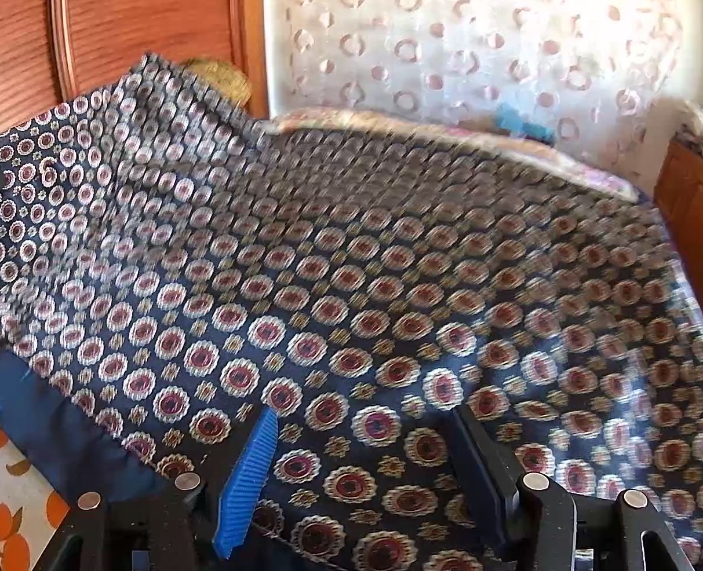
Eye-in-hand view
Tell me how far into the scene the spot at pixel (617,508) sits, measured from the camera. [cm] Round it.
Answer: From where the picture was taken, the spot at pixel (617,508) is about 5 cm away.
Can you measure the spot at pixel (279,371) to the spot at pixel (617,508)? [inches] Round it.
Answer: The vector from the spot at pixel (279,371) to the spot at pixel (617,508) has a length of 5 in.
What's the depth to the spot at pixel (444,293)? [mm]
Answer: Seen from the camera, the spot at pixel (444,293) lies at a depth of 169 mm.
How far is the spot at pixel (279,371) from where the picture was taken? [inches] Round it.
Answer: The distance between the lens and the spot at pixel (279,371) is 6 in.
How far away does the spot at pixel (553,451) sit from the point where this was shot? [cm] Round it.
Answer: Relative to the camera, the spot at pixel (553,451) sits at a depth of 10 cm.
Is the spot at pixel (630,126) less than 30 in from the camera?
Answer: no
